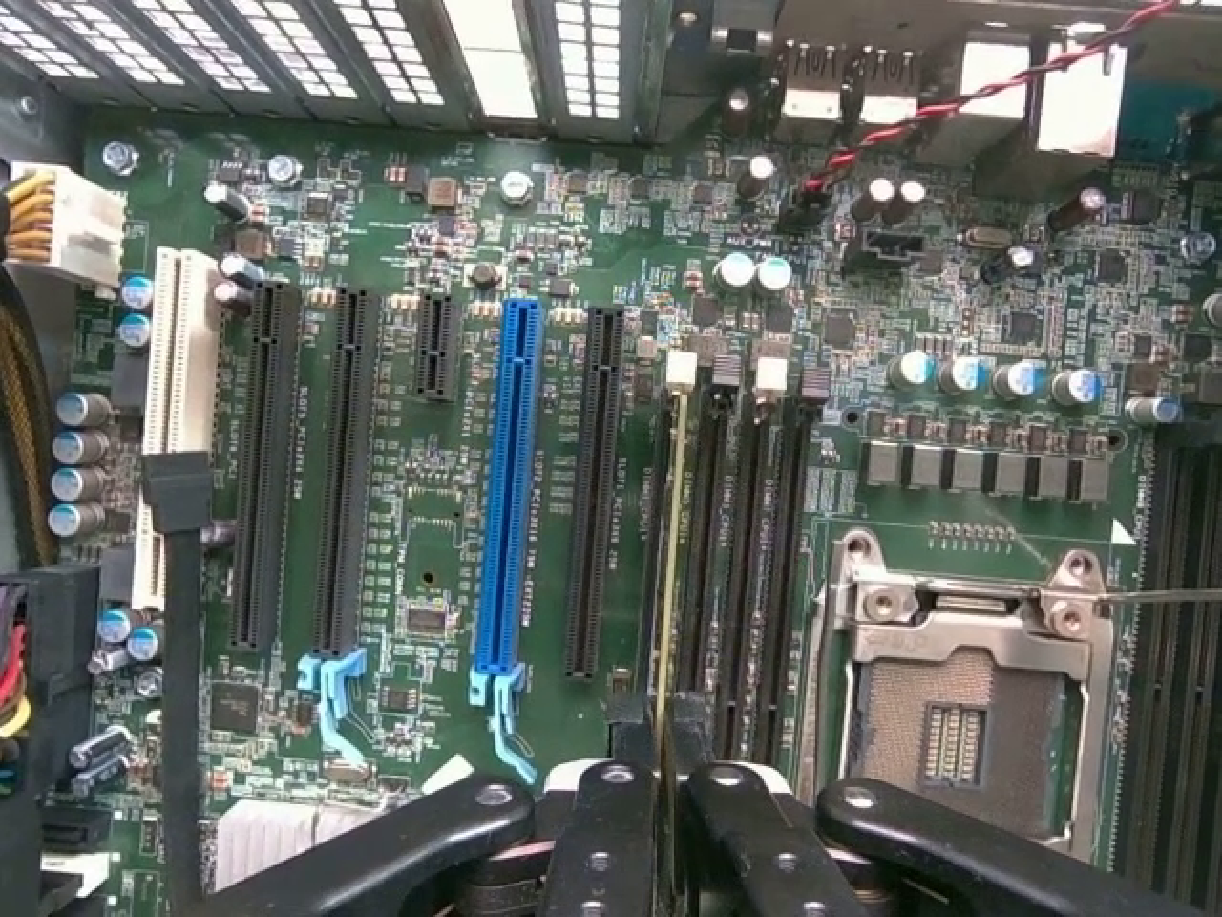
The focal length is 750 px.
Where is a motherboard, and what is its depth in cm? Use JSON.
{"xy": [566, 434], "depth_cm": 18.9}
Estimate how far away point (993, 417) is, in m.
0.188
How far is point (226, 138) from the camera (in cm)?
18.8
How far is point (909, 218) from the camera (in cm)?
18.7
